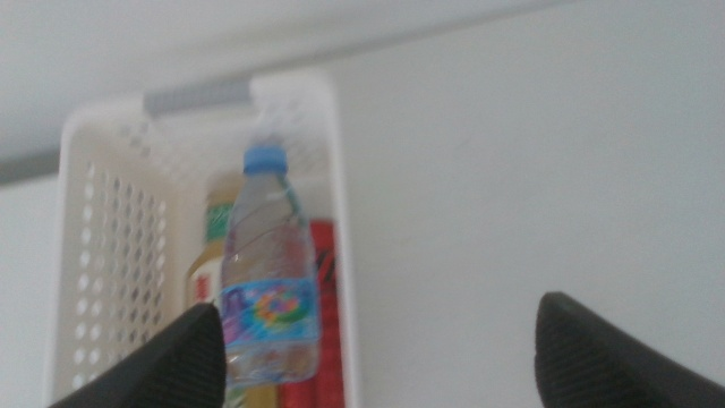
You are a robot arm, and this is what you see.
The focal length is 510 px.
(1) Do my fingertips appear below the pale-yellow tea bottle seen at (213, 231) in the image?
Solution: Yes.
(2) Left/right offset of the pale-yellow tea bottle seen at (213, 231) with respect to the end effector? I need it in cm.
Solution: 12.5 centimetres left.
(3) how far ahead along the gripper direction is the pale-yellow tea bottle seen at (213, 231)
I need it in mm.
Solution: 283 millimetres.
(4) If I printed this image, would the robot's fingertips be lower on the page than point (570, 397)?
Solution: No.
